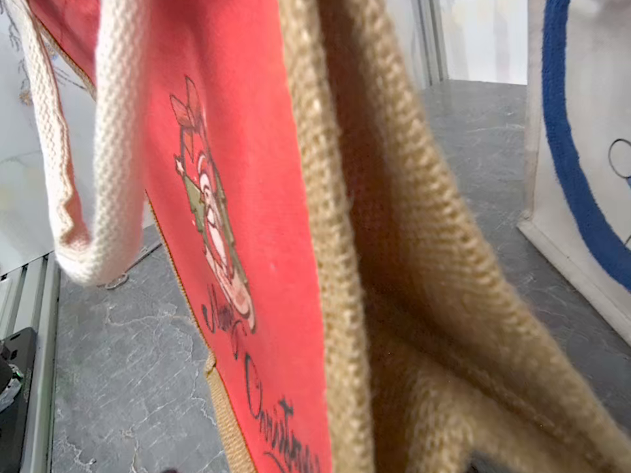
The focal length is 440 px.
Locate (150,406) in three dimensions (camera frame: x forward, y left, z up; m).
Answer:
(0.349, 0.132, -0.127)

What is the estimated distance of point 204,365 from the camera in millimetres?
369

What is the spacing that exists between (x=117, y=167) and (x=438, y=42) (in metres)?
0.832

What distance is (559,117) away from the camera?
0.259m

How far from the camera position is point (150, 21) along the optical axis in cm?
10.8

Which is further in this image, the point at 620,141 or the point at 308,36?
the point at 620,141

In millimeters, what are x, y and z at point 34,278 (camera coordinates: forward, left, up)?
(612, 394, -56)

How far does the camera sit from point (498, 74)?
29.84 inches

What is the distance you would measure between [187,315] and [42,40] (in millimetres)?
284

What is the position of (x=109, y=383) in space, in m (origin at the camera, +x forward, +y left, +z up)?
(0.387, 0.183, -0.122)

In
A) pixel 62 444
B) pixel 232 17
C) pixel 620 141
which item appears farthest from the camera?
pixel 62 444

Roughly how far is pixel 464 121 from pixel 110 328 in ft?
1.709

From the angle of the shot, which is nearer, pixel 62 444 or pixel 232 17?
pixel 232 17

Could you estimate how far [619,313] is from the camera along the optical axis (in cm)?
28.6

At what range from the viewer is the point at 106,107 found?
0.111m

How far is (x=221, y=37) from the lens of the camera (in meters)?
0.093

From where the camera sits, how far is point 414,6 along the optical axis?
32.01 inches

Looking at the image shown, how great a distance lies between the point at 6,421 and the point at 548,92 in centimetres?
46.3

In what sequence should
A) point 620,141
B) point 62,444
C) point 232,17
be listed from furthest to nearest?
1. point 62,444
2. point 620,141
3. point 232,17

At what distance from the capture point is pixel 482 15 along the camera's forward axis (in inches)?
29.09

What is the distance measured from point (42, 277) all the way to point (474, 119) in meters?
0.648

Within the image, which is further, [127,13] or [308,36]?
[127,13]

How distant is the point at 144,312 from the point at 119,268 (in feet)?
1.171
